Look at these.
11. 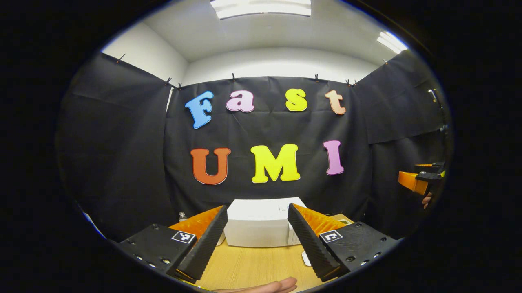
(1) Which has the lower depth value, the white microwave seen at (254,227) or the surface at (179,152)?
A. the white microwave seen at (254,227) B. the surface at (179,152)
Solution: A
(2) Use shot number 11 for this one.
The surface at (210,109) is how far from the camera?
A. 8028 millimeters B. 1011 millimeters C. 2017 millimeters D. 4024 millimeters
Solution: B
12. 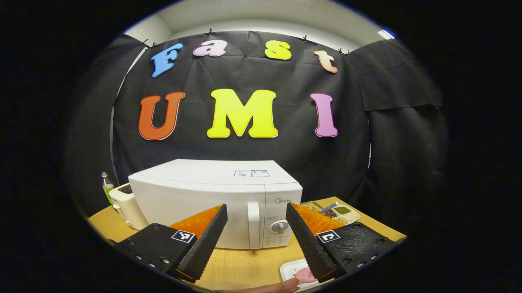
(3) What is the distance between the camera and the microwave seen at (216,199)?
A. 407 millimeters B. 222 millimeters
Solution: B
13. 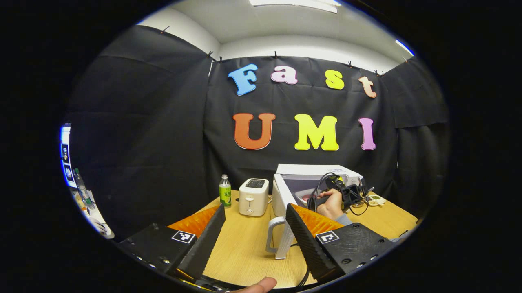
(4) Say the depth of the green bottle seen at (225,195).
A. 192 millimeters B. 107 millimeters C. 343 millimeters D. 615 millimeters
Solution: D
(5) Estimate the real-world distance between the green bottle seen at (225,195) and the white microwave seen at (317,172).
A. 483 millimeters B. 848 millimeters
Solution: A
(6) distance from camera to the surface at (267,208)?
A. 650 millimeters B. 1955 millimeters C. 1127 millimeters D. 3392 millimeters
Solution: A
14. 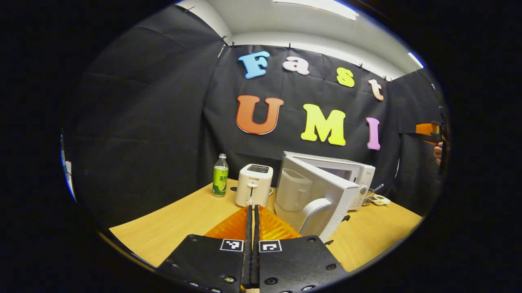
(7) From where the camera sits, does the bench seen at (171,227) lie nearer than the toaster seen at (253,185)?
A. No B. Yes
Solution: B
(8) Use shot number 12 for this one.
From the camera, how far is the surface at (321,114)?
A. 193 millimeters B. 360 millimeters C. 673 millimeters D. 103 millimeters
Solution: C
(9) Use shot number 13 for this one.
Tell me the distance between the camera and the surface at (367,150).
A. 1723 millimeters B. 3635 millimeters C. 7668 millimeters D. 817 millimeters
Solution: D
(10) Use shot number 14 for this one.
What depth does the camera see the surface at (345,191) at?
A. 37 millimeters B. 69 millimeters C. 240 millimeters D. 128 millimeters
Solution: D
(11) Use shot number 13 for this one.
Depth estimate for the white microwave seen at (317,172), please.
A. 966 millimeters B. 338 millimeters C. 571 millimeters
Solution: C
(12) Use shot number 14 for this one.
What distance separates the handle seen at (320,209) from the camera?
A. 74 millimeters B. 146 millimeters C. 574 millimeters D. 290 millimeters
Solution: B
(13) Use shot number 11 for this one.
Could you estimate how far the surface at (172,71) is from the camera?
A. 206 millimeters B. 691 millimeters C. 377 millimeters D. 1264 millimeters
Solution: D
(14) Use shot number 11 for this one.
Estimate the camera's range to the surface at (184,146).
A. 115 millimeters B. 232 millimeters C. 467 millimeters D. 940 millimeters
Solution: D
